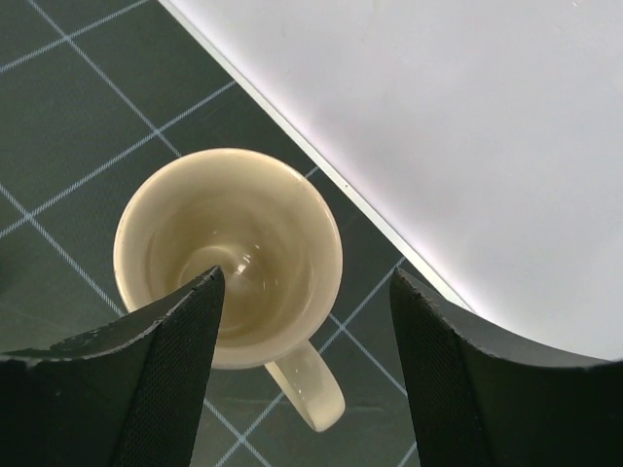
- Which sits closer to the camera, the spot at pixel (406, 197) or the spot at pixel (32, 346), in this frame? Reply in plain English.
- The spot at pixel (32, 346) is the nearer one.
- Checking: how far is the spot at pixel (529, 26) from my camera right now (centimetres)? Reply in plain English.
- Around 16.8 centimeters.
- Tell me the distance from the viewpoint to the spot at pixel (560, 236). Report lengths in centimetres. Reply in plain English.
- About 23.2 centimeters from the camera.
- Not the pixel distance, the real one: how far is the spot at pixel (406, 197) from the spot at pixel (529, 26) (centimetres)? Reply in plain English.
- I'd say 15.5 centimeters.
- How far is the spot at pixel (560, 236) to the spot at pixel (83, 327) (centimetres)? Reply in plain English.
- Around 31.4 centimeters, point to point.
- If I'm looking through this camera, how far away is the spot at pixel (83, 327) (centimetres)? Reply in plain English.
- Around 25.4 centimeters.
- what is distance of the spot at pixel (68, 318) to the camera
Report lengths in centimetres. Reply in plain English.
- About 25.3 centimeters from the camera.
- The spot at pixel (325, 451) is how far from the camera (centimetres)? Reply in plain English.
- Looks like 27.7 centimeters.
